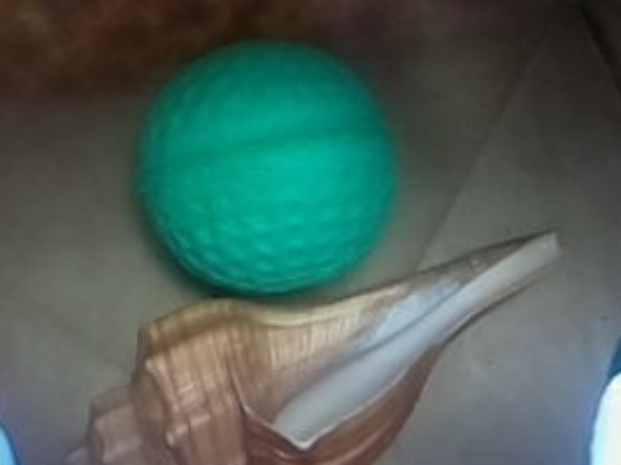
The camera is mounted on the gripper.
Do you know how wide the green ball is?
Around 4 cm

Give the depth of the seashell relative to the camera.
Around 11 cm

